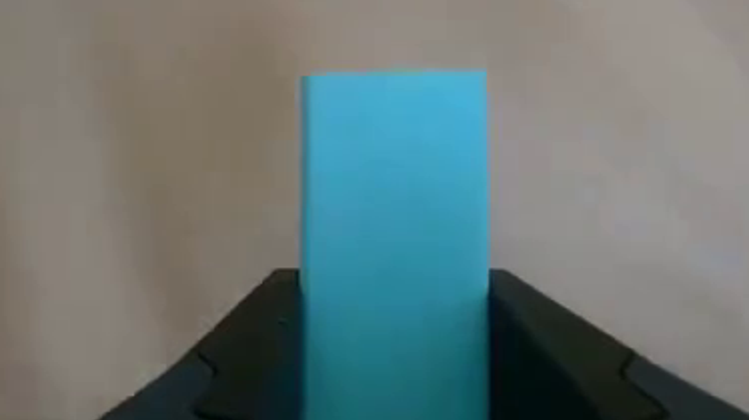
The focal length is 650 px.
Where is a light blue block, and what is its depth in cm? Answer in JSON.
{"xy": [395, 243], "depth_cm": 9.9}
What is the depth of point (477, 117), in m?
0.100
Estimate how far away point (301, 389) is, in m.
0.093
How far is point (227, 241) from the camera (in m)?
0.154
